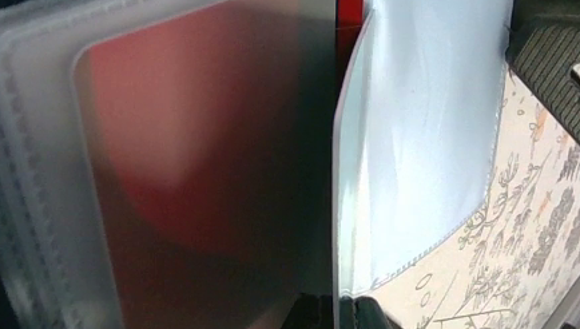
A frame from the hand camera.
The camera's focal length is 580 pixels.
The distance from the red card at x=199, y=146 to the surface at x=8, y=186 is 2.9 centimetres.
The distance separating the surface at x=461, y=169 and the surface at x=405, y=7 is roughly 6.2 centimetres.
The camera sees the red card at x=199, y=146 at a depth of 8.7 centimetres.
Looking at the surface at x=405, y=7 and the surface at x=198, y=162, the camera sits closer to the surface at x=198, y=162.
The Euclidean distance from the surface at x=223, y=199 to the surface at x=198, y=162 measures 1.1 centimetres.
